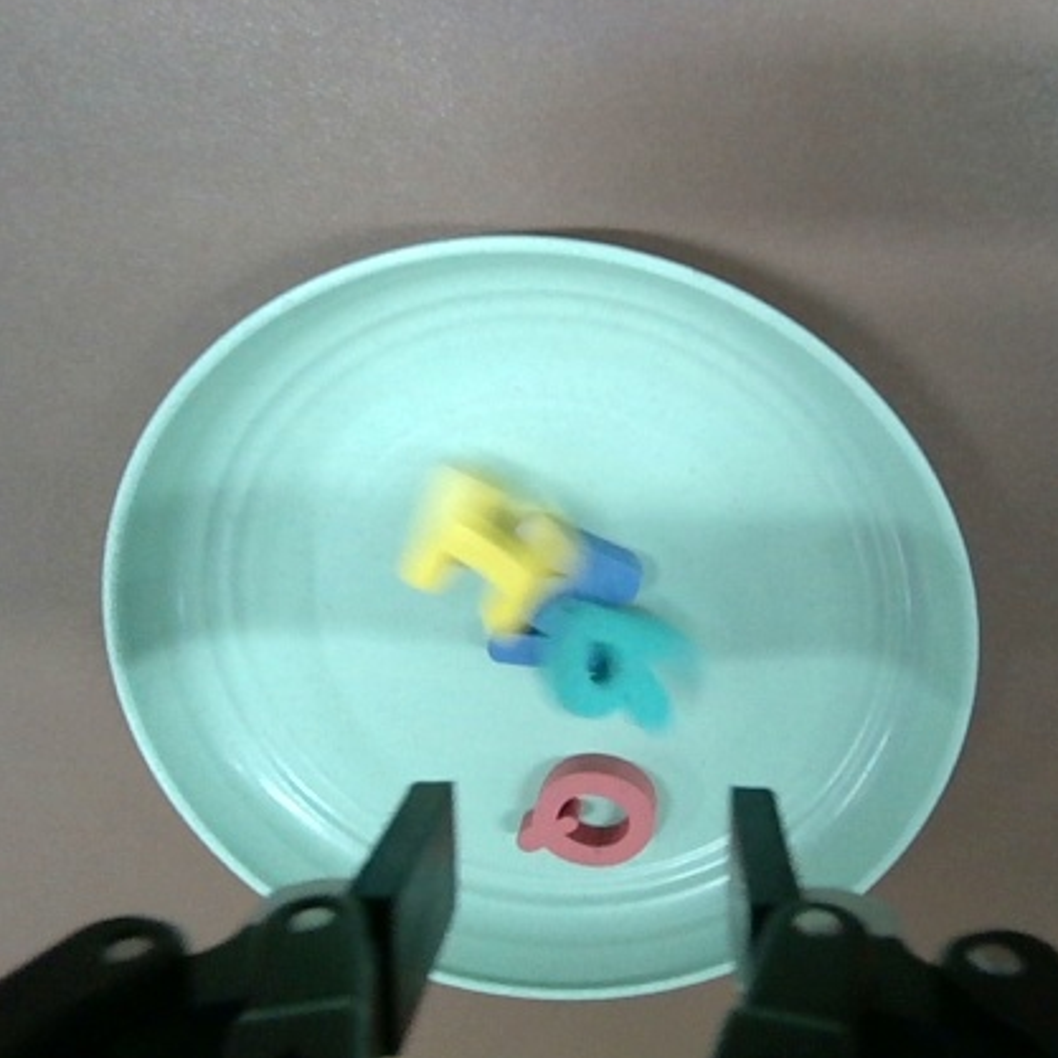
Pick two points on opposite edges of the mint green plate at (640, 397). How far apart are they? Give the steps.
Actual size ~ 19.6 cm
Opposite edges: (153, 419), (931, 803)
Size in the image = sqrt((931 - 153)**2 + (803 - 419)**2) = 868 px
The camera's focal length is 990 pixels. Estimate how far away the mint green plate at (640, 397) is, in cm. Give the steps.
Distance from the camera = focal length * actual size / size in the image = 990 * 19.6 / 868 = 22.4 cm
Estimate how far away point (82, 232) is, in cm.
21.8
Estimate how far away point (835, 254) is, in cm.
21.5
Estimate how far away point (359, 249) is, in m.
0.218
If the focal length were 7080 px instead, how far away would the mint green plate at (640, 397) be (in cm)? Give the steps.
Distance from the camera = focal length * actual size / size in the image = 7080 * 19.6 / 868 = 159.9 cm
